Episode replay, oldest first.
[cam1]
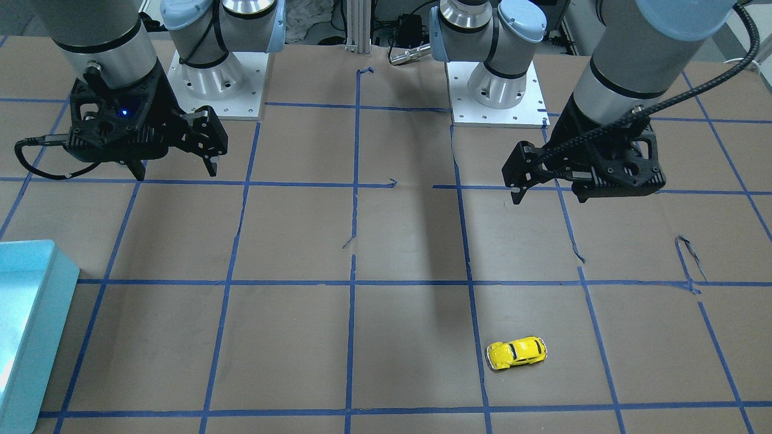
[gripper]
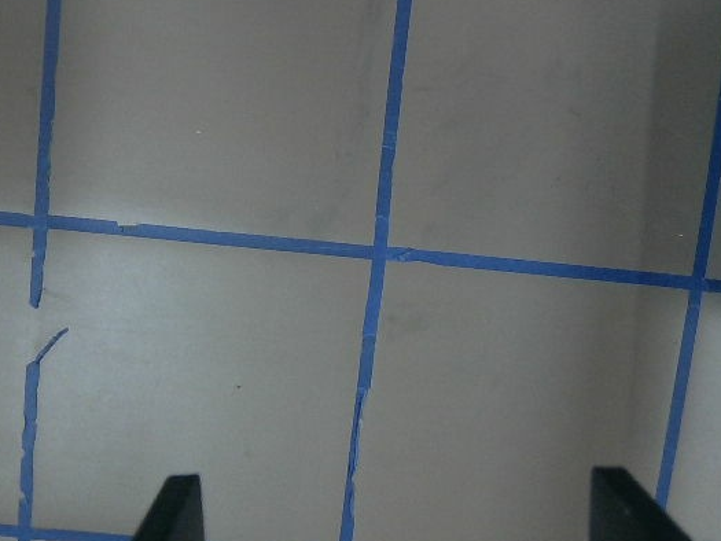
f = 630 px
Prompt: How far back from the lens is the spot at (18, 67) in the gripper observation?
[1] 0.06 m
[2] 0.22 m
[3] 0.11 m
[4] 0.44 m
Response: [4]

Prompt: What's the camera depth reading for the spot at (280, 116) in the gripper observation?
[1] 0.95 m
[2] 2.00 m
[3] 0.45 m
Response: [3]

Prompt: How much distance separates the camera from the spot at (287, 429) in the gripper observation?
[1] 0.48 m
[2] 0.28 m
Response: [1]

